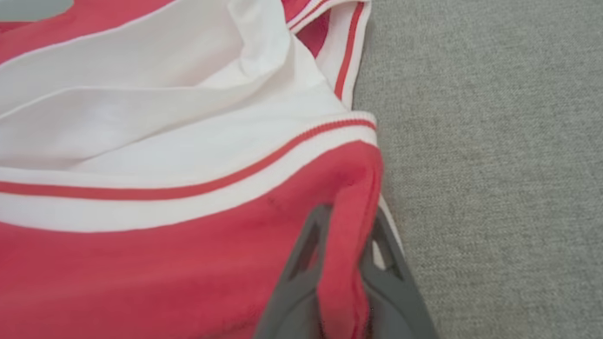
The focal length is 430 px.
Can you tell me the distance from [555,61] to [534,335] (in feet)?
0.371

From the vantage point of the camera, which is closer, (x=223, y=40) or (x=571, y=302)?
(x=571, y=302)

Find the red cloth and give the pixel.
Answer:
[347, 268]

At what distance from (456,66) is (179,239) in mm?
125

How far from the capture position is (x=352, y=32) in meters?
0.198

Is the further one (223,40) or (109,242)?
(223,40)

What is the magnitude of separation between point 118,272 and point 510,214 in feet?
0.397

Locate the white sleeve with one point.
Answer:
(151, 85)

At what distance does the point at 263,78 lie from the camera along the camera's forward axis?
0.555ft

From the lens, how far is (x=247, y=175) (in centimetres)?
13.9

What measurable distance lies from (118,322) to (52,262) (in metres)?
0.035

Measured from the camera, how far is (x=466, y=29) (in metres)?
0.187

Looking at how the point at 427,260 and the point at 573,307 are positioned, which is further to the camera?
the point at 427,260

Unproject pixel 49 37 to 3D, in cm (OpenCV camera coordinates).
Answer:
(-14.4, -7.5, 27.1)

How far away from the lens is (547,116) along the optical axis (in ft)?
0.471

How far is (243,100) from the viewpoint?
16.7cm

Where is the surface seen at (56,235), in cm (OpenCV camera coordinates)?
(-8.0, 2.2, 14.9)

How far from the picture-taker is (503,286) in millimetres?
111

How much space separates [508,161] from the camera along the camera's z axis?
13.6cm
